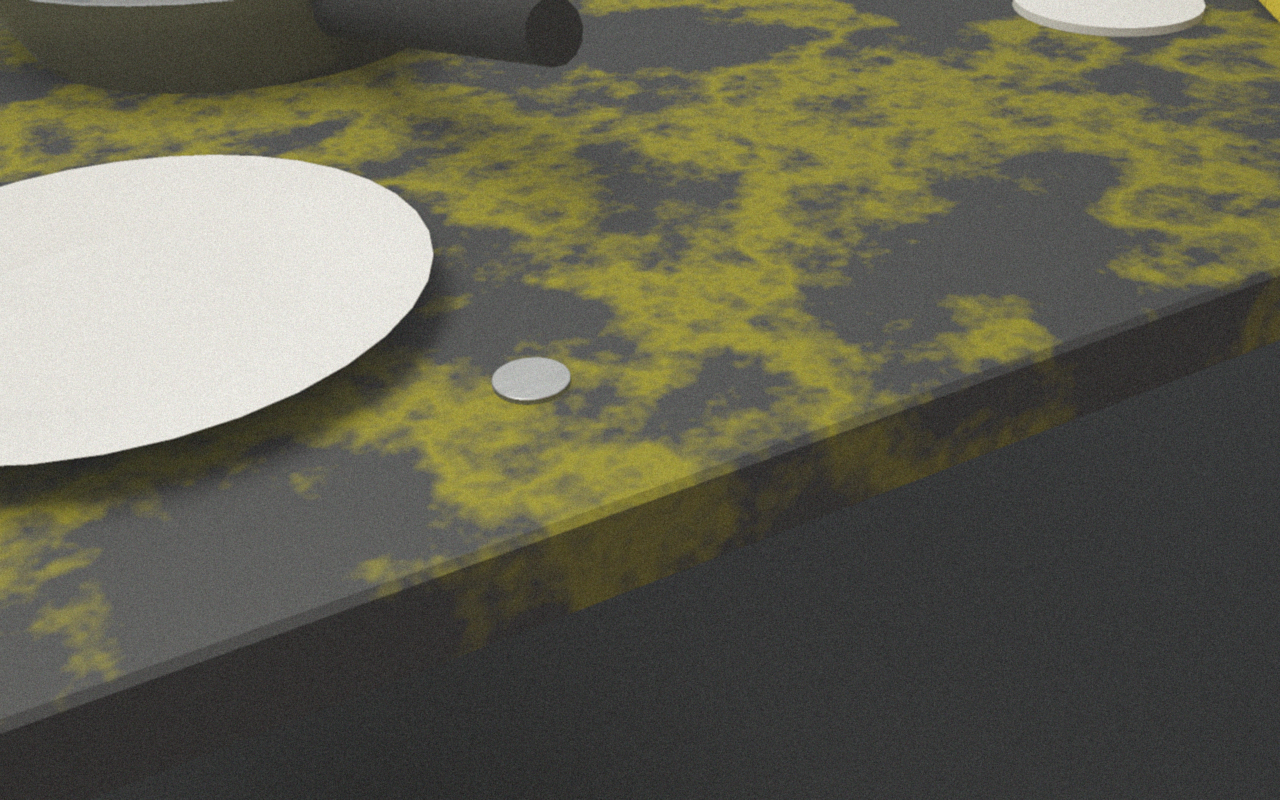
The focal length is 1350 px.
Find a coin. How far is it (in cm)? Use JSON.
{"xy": [531, 381], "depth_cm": 37.3}
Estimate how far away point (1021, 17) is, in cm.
63.6
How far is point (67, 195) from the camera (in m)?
0.462
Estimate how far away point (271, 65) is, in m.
0.574
